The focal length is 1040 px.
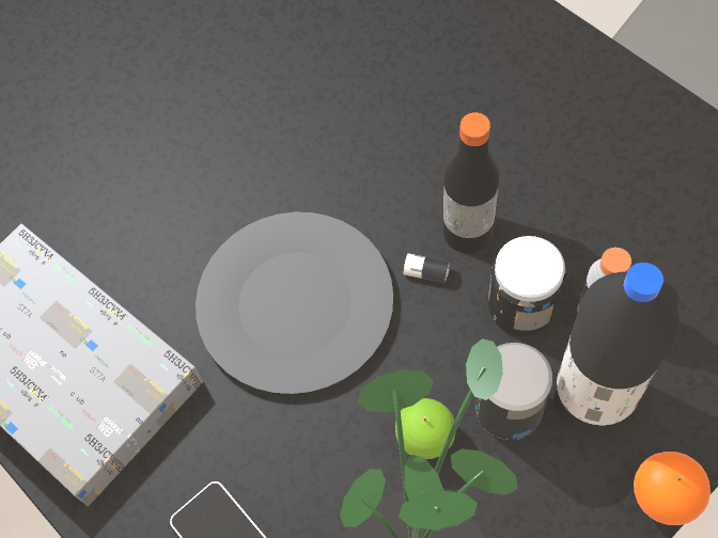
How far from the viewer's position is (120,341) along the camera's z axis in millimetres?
1181

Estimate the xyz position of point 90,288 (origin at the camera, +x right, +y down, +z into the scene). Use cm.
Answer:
(-31.6, 2.3, 121.2)

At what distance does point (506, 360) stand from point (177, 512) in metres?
0.394

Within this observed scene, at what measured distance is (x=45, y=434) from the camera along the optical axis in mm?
1137

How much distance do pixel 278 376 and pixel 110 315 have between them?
20.7 cm

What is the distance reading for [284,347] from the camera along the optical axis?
1215 mm

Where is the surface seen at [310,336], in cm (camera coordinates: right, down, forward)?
(-5.7, 7.9, 121.9)

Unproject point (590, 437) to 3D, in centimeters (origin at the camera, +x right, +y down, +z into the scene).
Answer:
(25.3, 18.4, 115.1)

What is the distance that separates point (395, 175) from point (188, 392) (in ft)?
1.230

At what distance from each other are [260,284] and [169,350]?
145 millimetres

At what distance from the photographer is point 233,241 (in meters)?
1.268

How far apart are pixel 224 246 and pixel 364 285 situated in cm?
17.9

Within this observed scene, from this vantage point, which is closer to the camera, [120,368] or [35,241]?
[120,368]

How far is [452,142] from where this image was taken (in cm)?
132.8

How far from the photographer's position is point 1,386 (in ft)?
3.822

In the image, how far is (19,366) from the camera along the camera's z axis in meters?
1.174

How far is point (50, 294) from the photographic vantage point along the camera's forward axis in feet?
3.978

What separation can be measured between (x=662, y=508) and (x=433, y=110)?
1.876 ft

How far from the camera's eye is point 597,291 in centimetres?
95.1
